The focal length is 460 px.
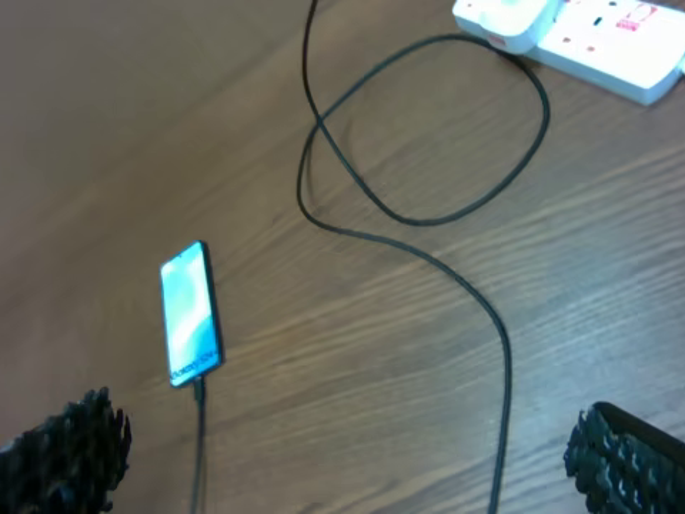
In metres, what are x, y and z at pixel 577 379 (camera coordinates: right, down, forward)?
(0.160, 0.083, 0.309)

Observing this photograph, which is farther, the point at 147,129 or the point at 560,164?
the point at 147,129

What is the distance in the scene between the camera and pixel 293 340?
44.9cm

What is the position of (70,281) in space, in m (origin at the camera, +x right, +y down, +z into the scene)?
(-0.408, 0.038, 0.708)

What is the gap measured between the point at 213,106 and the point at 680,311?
592 millimetres

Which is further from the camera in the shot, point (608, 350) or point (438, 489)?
point (438, 489)

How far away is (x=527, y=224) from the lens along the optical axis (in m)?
0.360

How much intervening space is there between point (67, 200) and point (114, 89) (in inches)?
10.04

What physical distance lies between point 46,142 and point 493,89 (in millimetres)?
641

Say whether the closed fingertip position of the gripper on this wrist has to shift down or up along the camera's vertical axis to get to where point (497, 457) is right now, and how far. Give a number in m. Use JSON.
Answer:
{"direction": "down", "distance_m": 0.106}

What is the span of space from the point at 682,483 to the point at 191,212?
1.952ft

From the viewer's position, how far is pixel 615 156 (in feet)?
1.114

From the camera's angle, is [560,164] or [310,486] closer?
[560,164]

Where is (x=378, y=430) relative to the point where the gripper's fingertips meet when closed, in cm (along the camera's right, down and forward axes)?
(2.7, 10.6, 28.0)

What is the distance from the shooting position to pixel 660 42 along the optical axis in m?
0.321

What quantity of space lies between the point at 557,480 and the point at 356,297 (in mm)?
212

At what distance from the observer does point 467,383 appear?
1.140 ft

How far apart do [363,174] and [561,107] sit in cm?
18.9

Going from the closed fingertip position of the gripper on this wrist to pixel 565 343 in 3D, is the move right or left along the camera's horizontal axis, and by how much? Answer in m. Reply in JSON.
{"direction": "right", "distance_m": 0.154}

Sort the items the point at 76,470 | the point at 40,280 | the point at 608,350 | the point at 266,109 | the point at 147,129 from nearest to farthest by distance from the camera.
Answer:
the point at 76,470, the point at 608,350, the point at 266,109, the point at 147,129, the point at 40,280

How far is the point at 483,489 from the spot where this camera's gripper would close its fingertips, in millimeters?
276

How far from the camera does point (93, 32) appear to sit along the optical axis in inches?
22.30

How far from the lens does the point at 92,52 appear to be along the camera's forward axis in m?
0.589

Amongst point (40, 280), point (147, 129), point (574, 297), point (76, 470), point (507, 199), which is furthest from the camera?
point (40, 280)

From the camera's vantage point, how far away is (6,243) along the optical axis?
870 mm

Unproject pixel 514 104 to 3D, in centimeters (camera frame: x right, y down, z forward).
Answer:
(15.1, -13.3, 39.9)

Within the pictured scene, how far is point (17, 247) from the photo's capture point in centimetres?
84.8
